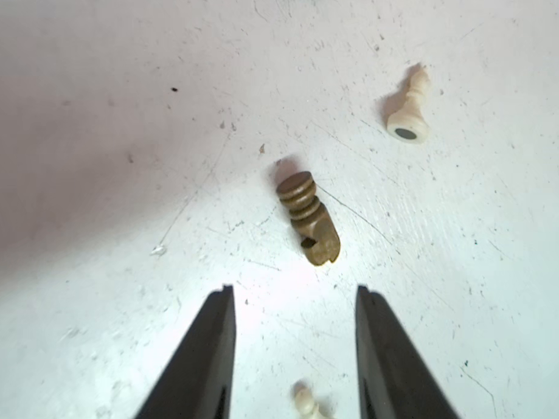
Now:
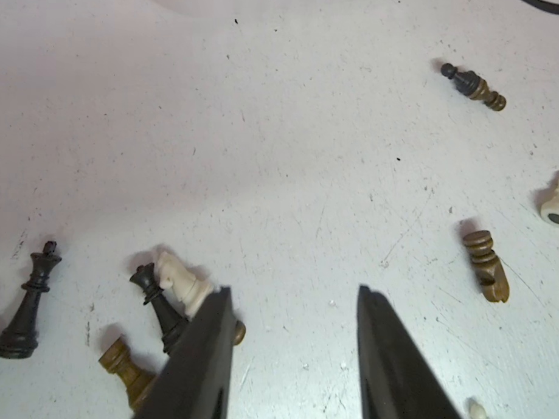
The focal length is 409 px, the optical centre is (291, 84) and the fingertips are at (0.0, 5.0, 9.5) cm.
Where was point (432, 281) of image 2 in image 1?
[237, 253]
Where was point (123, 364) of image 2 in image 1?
out of view
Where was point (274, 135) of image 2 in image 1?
out of view
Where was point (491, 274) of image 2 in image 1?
[310, 233]
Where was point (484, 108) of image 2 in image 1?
out of view
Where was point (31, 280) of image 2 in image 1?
out of view
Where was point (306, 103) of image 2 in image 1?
out of view
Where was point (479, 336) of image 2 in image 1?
[306, 305]
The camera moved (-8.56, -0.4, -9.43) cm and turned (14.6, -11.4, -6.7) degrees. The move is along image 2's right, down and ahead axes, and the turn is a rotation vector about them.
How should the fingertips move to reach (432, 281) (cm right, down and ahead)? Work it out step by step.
Same point in image 1: (237, 253)
Lens distortion: small
Corrected for the turn = (237, 253) rotated by (-14.6, 11.4, 6.7) degrees = (288, 385)
Shift in x = 288 - 432 = -144 px
Pixels from centre = 288 - 291 = -3 px
Depth = (focal length * move right - pixels from centre * move ahead) / shift = (409 * (-8.56) - (-3) * (-9.43)) / (-144) = (-3501.04 - 28.29) / (-144) = -3529.33 / (-144) = 24.5 cm
Right of the camera ~ 8.5 cm
Down from the camera ~ 11.1 cm
From the fingertips = (right, down, depth) - fingertips = (8.5, 11.1, 24.5) - (0.0, 5.0, 9.5) = (8.5, 6.1, 15.0) cm
Between the fingers? no
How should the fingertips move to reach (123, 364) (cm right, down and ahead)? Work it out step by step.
Same point in image 1: out of view, so can't triangulate
Depth ~ 19.7 cm
Right of the camera ~ -8.1 cm
Down from the camera ~ 12.7 cm
From the fingertips = (right, down, depth) - fingertips = (-8.1, 12.7, 19.7) - (0.0, 5.0, 9.5) = (-8.1, 7.7, 10.2) cm
Between the fingers? no
